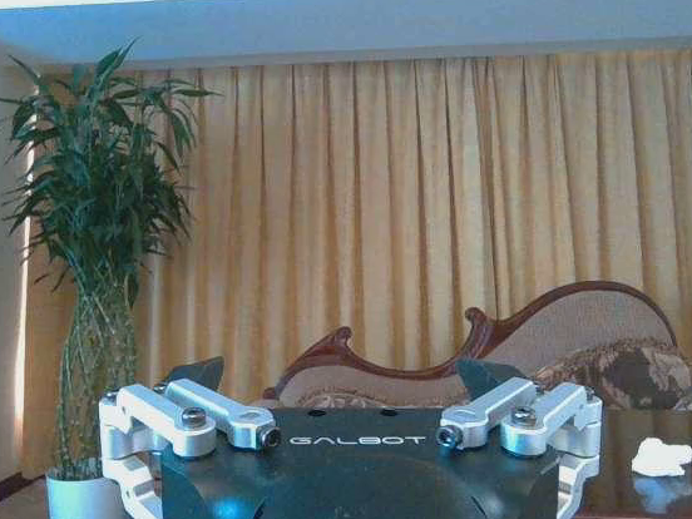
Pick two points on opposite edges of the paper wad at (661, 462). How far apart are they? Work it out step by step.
True size ≈ 4.2 cm
Edges: (661, 439), (661, 477)
Size in the image = 477 − 439 = 38 px
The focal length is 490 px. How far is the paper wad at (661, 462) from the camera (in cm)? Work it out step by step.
Distance from the camera = focal length × true size ÷ size in the image = 490 × 4.2 ÷ 38 = 54.2 cm
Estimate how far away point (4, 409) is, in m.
2.556
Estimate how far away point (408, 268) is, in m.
2.645
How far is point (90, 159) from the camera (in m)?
2.001
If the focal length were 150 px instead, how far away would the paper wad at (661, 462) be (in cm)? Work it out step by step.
Distance from the camera = focal length × true size ÷ size in the image = 150 × 4.2 ÷ 38 = 16.6 cm
